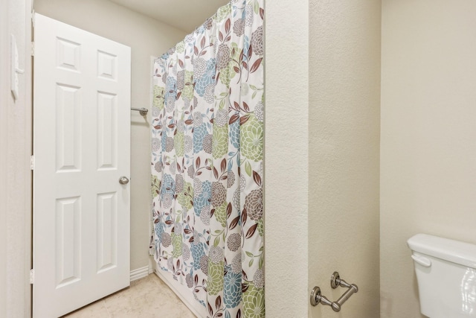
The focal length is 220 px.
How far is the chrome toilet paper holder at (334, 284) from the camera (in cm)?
70.7
